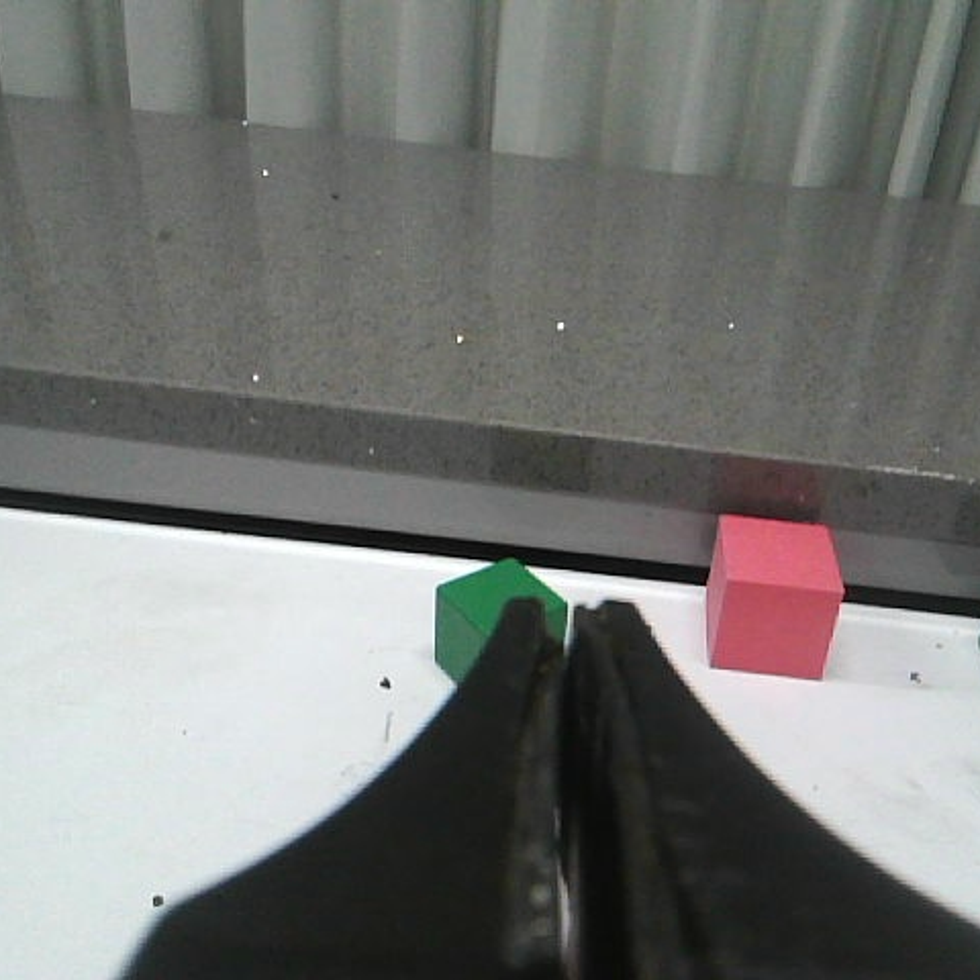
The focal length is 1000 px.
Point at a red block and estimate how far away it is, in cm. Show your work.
Location: (776, 582)
Opposite edges: (765, 673), (783, 521)
Size in pixels = sqrt((783 - 765)^2 + (673 - 521)^2) = 153 px
Real size ≈ 8.2 cm
Distance from the camera = focal length * real size / size in pixels = 1000 * 8.2 / 153 = 53.6 cm
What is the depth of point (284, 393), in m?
0.563
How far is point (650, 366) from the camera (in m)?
0.640
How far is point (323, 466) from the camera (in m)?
0.580
